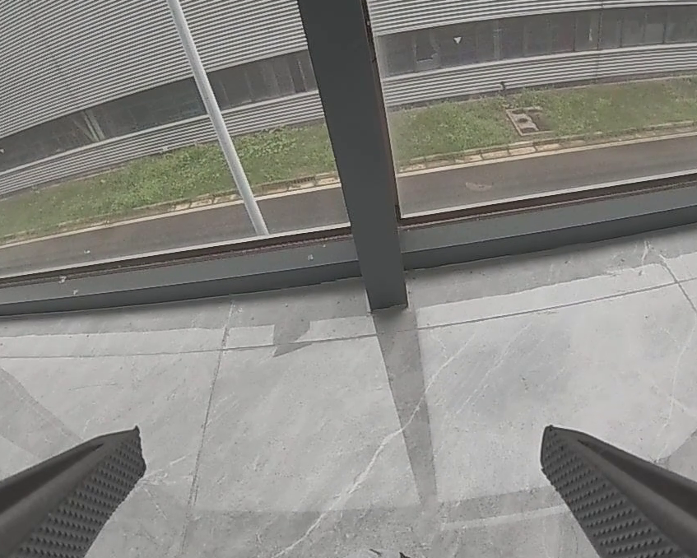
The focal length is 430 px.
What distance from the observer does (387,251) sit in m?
0.642

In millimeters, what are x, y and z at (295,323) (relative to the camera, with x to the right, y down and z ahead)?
(-92, 78, 736)

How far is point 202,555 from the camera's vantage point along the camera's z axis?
0.495 m

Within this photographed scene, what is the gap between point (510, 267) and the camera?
713 millimetres

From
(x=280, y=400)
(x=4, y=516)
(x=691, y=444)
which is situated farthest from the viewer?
(x=280, y=400)

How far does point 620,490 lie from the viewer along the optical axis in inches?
2.77

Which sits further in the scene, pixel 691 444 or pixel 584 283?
pixel 584 283

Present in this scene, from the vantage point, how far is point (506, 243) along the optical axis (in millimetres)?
712

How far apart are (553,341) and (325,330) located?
358mm

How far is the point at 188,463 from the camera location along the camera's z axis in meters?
0.592

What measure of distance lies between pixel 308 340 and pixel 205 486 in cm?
27.6

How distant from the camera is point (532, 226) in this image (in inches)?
27.70

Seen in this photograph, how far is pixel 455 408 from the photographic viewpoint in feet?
1.875

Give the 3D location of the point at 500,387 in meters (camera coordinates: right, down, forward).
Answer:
(0.211, 0.153, 0.576)

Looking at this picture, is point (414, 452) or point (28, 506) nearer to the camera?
point (28, 506)

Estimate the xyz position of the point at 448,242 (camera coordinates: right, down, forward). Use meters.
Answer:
(0.171, -0.061, 0.723)

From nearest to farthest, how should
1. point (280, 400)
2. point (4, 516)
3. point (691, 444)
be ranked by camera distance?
1. point (4, 516)
2. point (691, 444)
3. point (280, 400)

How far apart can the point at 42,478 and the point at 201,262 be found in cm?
81.0

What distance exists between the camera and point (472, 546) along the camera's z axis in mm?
453

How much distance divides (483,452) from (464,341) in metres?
0.172

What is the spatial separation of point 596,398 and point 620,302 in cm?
17.7

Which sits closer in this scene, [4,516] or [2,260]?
[4,516]

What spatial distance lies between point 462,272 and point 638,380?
1.076 ft
